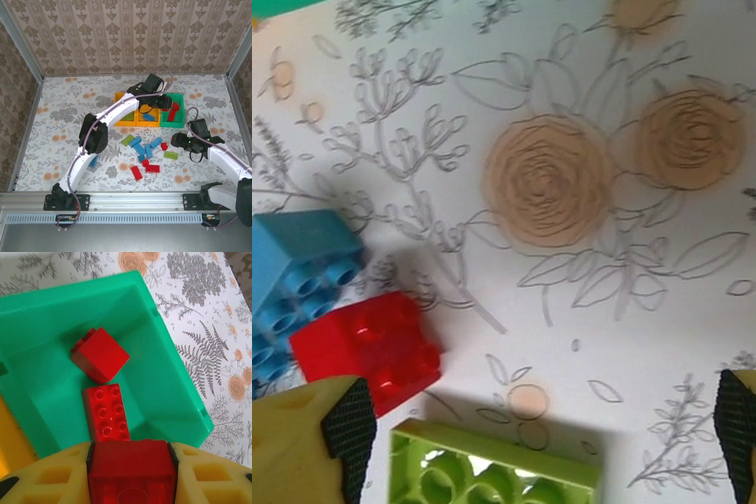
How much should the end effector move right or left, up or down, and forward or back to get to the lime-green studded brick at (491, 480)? 1.5 centimetres to the left; 6.2 centimetres down; 2.8 centimetres forward.
